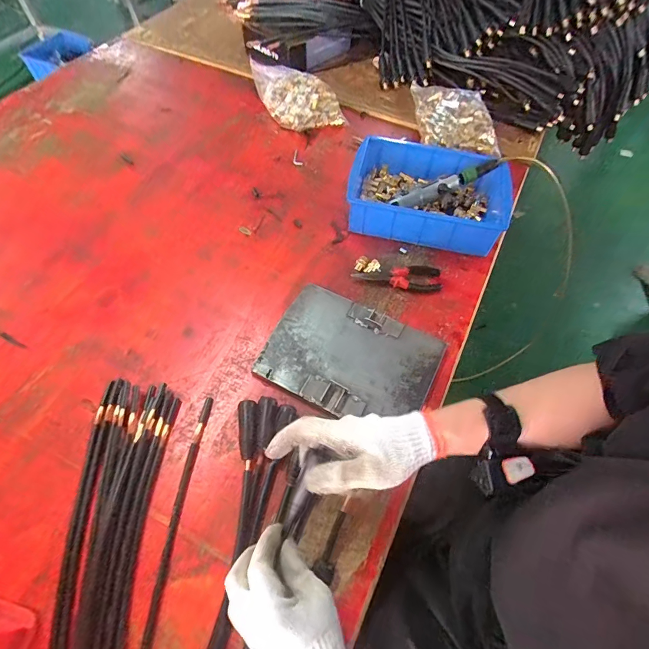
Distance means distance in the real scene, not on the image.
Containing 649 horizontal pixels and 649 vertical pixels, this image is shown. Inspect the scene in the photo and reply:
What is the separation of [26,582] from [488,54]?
1360 millimetres

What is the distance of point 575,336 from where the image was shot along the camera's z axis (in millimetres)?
1531

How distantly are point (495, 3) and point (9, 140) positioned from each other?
3.937 ft

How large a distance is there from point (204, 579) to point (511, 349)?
1451mm

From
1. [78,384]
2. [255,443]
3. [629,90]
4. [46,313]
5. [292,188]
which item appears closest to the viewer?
[255,443]

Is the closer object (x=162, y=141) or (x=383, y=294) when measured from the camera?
(x=383, y=294)

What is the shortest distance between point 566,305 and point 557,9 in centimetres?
111.7

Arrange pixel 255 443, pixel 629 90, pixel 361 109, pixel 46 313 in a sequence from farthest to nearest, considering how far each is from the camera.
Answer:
pixel 629 90 > pixel 361 109 > pixel 46 313 > pixel 255 443

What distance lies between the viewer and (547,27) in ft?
2.90

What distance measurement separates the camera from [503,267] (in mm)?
1694

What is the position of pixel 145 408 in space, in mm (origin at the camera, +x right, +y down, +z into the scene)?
(-254, 121, 548)

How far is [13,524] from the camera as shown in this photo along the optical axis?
472 mm

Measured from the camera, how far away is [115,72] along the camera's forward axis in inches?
41.60

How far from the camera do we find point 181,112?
0.96 metres

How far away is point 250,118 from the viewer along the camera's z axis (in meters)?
0.96

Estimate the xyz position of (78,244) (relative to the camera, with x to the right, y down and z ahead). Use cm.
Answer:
(-45.1, -14.5, 72.1)

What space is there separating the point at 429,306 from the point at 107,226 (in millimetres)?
621

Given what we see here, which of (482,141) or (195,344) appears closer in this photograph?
(195,344)

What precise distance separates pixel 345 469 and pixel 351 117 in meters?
0.91

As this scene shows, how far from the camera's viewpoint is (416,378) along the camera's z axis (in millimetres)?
574

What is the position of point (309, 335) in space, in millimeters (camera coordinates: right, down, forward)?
(-23, 19, 614)

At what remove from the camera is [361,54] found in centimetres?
106.3

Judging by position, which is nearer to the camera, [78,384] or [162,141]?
[78,384]
